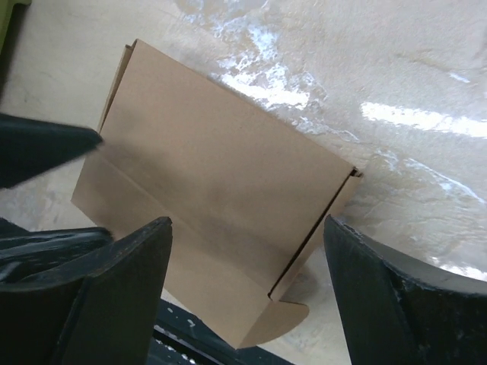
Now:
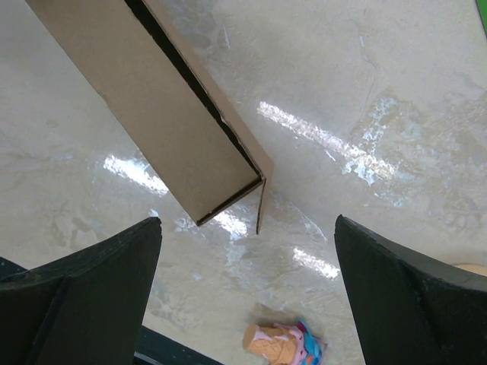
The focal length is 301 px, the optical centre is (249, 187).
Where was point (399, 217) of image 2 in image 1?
out of view
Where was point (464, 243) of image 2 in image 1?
out of view
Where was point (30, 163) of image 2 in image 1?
hidden
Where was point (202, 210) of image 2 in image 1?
moved
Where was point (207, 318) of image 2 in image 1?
[327, 333]
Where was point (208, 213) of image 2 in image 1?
moved
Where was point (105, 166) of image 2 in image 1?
hidden
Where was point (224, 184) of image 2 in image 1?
moved
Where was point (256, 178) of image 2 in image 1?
moved
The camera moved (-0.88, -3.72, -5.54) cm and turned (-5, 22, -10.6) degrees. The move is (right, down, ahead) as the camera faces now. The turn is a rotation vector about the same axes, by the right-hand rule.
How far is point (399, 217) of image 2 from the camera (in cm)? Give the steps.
Same point in image 1: out of view, so can't triangulate
Depth ≈ 26.5 cm
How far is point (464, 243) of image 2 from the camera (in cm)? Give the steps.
Same point in image 1: out of view, so can't triangulate
Depth ≈ 26.5 cm
